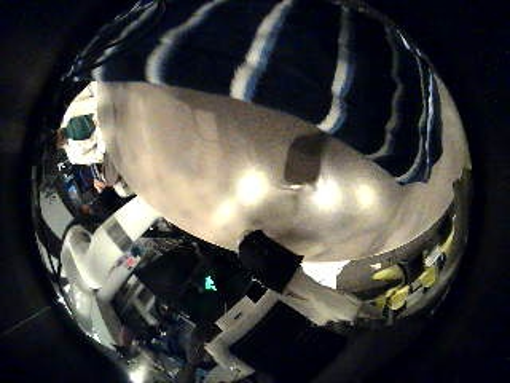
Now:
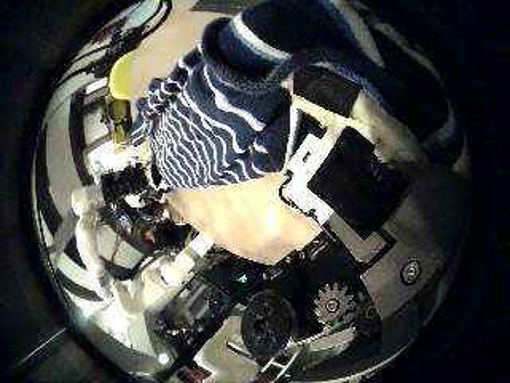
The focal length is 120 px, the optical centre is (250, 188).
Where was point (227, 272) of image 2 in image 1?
[180, 271]
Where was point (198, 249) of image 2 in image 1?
[127, 226]
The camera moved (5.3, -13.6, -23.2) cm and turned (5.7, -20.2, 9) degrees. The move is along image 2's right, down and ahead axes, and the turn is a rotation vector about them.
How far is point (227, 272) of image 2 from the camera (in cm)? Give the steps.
Match in image 1: (180, 271)
Lens distortion: too large to triangulate
Depth by eye ≈ 52.3 cm
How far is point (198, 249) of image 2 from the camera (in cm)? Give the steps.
Match in image 1: (127, 226)
Lens distortion: too large to triangulate
Depth by eye ≈ 50.9 cm
